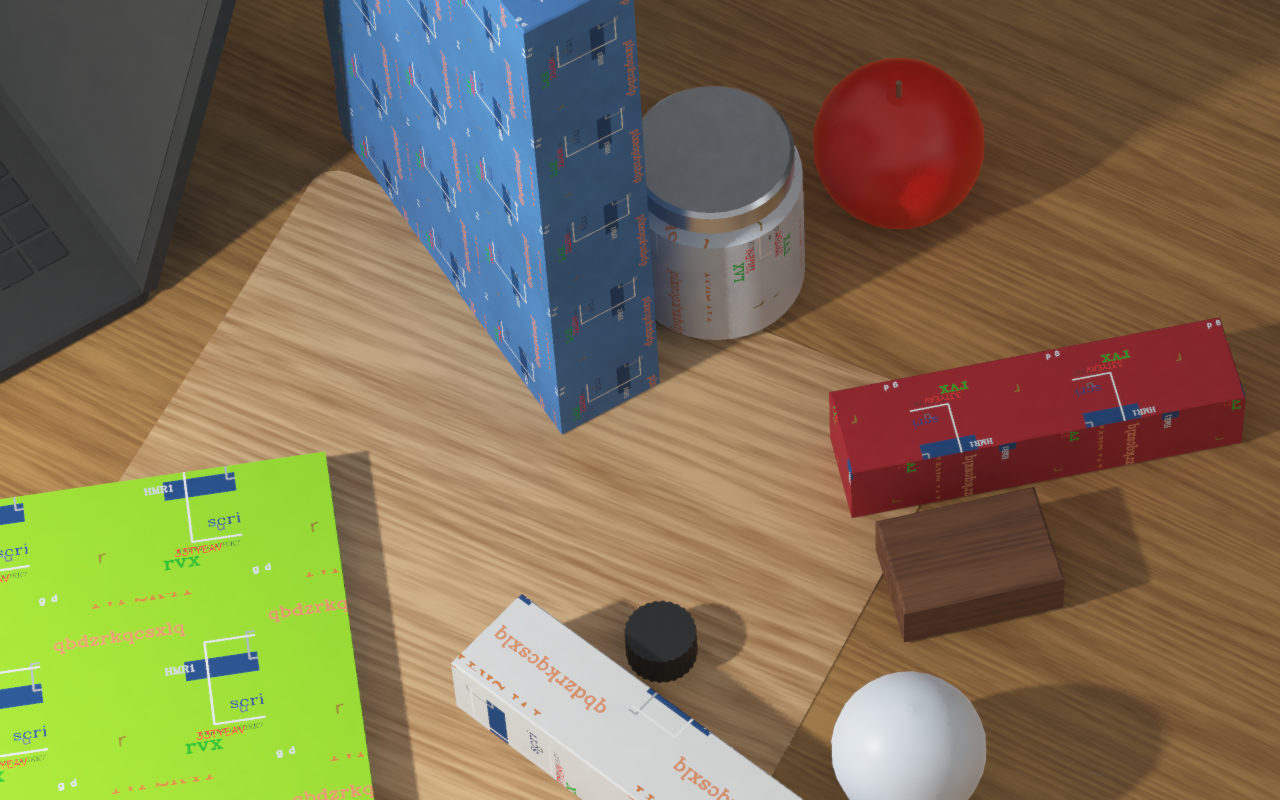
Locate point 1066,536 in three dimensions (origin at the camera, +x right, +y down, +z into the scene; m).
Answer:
(0.191, 0.061, 2.425)

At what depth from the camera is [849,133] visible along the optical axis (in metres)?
2.47

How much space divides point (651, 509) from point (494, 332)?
117mm

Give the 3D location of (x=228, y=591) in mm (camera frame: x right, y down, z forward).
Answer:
(-183, 85, 2404)

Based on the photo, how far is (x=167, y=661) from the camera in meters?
2.38

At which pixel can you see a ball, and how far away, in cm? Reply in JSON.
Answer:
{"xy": [908, 741], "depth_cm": 229.6}

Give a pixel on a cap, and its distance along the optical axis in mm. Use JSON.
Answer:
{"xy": [661, 641], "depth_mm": 2381}

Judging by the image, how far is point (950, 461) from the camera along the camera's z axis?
2411mm

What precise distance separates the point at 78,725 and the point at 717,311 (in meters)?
0.35

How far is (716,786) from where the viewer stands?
2316 millimetres

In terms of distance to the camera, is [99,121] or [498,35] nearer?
[498,35]

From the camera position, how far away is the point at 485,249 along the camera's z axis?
2.43m

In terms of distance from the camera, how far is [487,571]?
2426 mm

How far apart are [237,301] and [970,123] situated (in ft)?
1.15

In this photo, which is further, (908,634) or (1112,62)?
(1112,62)

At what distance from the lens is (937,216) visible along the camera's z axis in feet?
8.19

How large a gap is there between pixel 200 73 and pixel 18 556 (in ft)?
0.76

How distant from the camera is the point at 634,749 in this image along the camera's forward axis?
2.33m
